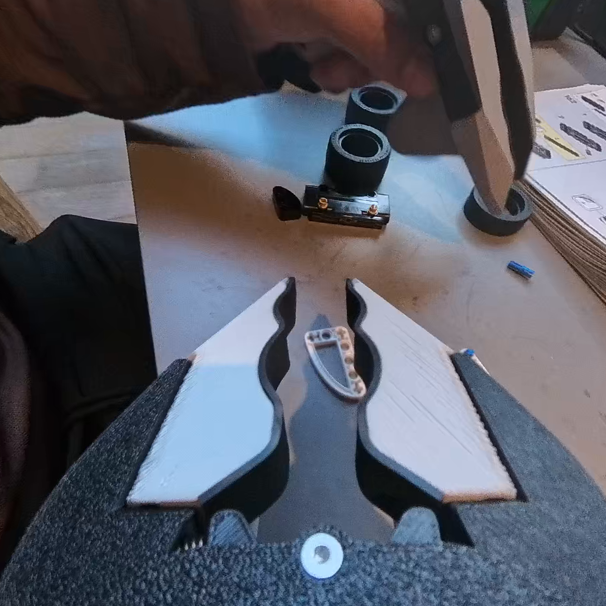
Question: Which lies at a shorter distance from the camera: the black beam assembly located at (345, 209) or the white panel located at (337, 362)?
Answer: The white panel, I think.

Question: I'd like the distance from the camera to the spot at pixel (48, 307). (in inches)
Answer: It's about 11.7 in away.

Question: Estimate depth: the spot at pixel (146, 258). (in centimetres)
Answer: I'd estimate 21.5 cm.

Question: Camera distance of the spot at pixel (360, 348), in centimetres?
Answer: About 10.5 cm from the camera.

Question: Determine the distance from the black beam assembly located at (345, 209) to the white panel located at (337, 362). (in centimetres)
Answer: Looks like 10.4 cm.

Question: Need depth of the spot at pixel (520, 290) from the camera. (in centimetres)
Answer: It's roughly 22.1 cm from the lens.

